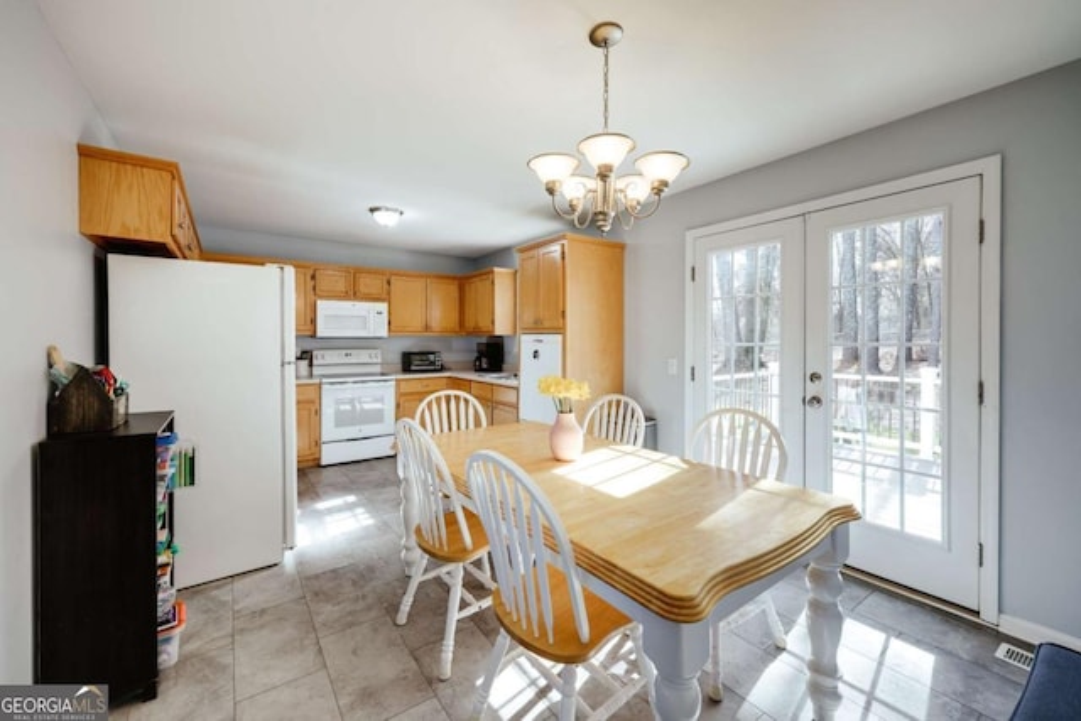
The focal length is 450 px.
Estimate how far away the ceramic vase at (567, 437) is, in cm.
195.4
